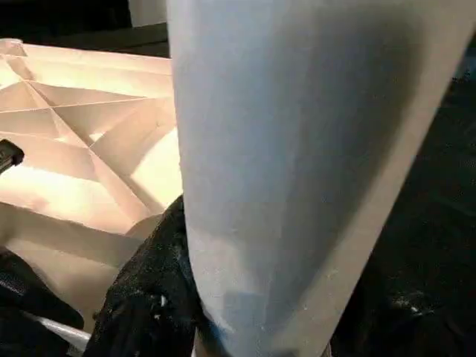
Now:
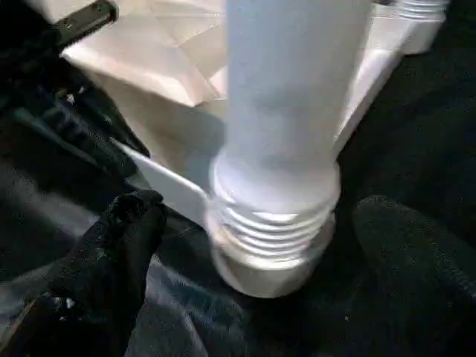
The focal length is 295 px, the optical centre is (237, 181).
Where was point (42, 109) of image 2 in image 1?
out of view
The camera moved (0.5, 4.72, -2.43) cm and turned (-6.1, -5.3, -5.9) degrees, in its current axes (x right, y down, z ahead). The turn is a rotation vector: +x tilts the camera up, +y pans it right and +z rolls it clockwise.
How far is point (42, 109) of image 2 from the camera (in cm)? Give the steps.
Match in image 1: out of view, so can't triangulate
Estimated depth ≈ 17.7 cm
